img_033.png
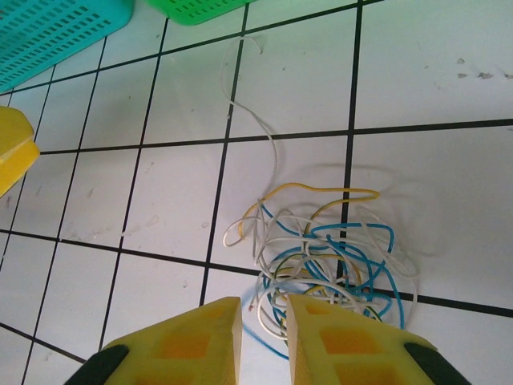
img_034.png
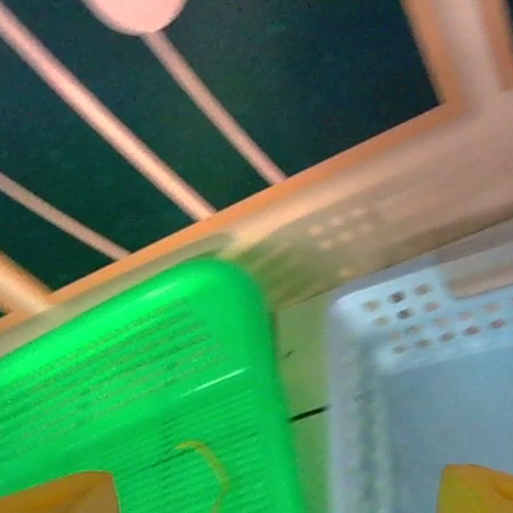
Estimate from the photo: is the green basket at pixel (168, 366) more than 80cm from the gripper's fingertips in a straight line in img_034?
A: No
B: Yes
A
